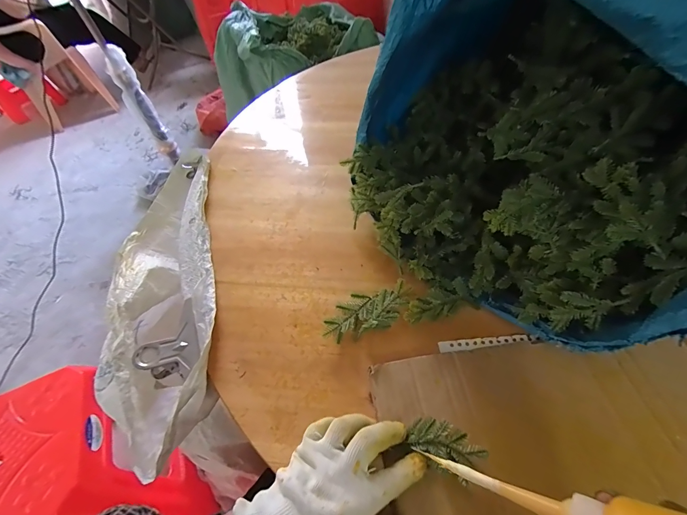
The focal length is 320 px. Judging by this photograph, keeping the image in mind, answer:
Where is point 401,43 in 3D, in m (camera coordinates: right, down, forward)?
(0.056, -0.207, 0.309)

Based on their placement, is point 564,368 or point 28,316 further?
point 28,316

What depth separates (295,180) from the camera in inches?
21.63

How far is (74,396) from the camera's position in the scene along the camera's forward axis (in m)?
0.627

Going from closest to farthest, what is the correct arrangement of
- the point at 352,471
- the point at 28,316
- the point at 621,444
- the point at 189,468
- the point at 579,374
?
1. the point at 352,471
2. the point at 621,444
3. the point at 579,374
4. the point at 189,468
5. the point at 28,316

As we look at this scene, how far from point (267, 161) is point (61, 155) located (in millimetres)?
2133

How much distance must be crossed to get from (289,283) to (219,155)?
0.335 m

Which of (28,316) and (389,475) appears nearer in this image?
(389,475)

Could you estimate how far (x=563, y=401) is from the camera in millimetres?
305

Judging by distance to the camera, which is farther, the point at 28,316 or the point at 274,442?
the point at 28,316

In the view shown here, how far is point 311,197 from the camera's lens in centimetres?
52.0

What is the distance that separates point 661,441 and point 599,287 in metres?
0.139

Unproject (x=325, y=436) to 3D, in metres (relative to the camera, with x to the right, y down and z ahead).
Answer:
(-0.015, 0.153, 0.273)

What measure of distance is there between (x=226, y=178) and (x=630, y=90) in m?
0.551

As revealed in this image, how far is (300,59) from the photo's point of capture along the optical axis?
950mm

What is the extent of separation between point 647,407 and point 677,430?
0.023 m

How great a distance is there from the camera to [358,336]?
364 mm

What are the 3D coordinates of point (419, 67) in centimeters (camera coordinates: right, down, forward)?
(10.3, -25.8, 43.3)

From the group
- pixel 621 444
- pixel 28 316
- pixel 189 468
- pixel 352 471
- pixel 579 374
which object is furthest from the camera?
pixel 28 316

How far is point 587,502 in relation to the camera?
0.632 feet

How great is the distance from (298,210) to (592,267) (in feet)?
1.227

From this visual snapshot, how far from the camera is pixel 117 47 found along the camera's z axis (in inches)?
52.70

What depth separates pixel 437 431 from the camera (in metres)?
0.289
